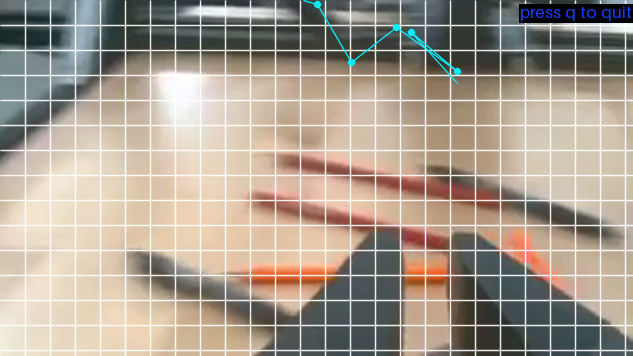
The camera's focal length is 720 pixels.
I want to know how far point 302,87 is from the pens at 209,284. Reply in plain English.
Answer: The distance from point 302,87 to the pens at 209,284 is 13 inches.
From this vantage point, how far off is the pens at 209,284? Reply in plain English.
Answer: The range from the camera to the pens at 209,284 is 15 inches.
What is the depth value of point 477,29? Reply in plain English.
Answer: The distance from the camera to point 477,29 comes out to 28 inches.
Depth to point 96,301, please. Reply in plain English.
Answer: Measured from the camera, point 96,301 is 15 inches away.
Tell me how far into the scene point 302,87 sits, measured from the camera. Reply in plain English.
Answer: Point 302,87 lies at roughly 27 inches from the camera.
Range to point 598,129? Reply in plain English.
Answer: The depth at point 598,129 is 23 inches.
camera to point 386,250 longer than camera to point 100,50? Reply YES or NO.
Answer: NO
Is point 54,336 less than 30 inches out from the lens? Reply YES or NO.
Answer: YES
